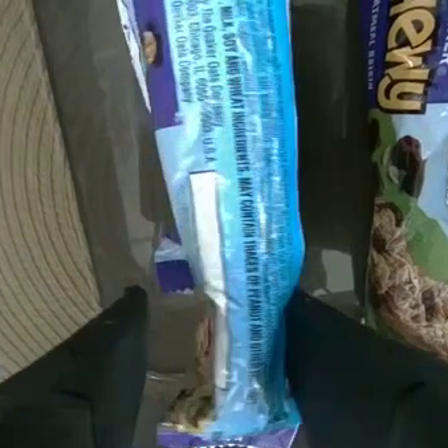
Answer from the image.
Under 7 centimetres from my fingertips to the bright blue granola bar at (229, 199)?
Yes
